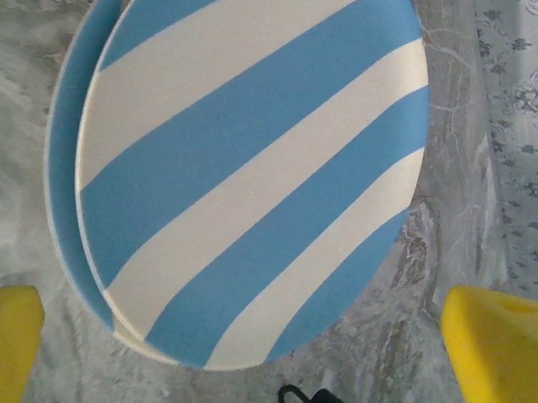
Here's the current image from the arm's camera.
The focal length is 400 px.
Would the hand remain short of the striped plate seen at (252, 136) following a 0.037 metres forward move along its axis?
Yes.
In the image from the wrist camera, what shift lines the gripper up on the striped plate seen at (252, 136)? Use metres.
0.005 right, then 0.006 up
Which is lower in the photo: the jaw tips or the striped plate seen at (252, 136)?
The jaw tips.
